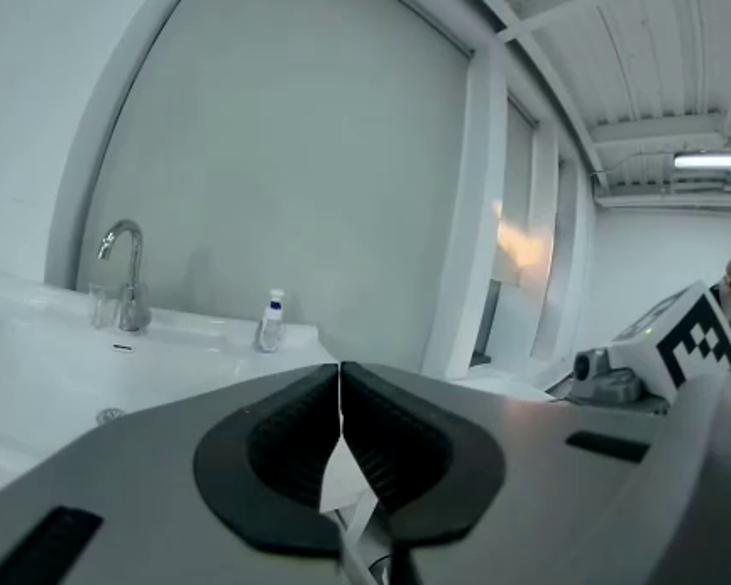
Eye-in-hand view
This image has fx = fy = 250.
Operator: Judging by depth only, is point (484,320) nearer to the viewer than point (440,119)?
Robot: No.
Operator: In three-dimensional space, how far apart are point (361,222) and point (498,261) (metres)? No need to be exact. Leave out the unit.
Robot: 1.2
Operator: How long would a straight line from point (440,119) to point (229,144) be (metres)? No need to be exact. Leave out the unit.
Robot: 1.1
Operator: Identify whichever of point (498,261) and point (361,222) lies farther from the camera.
Robot: point (498,261)
Operator: Can you tell how far point (489,173) is from the camera (metres)? No need to be exact. Leave out the unit.
Robot: 1.2
Operator: Can you tell me whether point (449,262) or point (229,144) is closer to the camera?
Robot: point (229,144)
Operator: How far is point (489,173) from point (484,320) (metres)? No need to be exact. Leave out the unit.
Robot: 1.2
